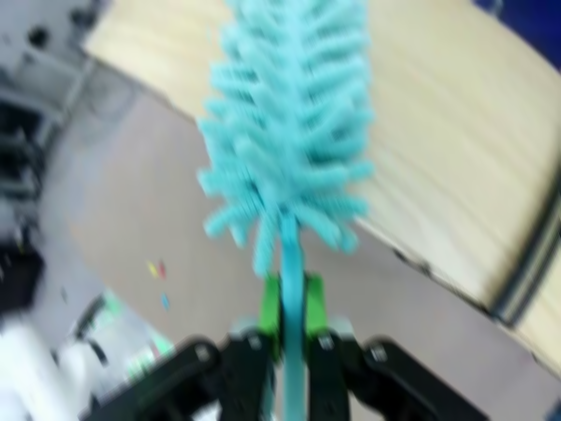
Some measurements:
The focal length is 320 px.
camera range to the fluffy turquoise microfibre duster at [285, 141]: 11.5 centimeters
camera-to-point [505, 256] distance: 17.2 centimeters
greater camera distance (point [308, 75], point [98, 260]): Point [98, 260]
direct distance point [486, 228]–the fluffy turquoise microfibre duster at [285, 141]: 14.9 centimeters
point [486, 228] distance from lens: 17.5 centimeters
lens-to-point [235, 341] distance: 10.4 centimeters
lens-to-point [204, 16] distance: 20.5 centimeters
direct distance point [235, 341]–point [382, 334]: 48.4 centimeters
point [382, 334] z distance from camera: 51.5 centimeters
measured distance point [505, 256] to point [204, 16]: 27.6 centimeters
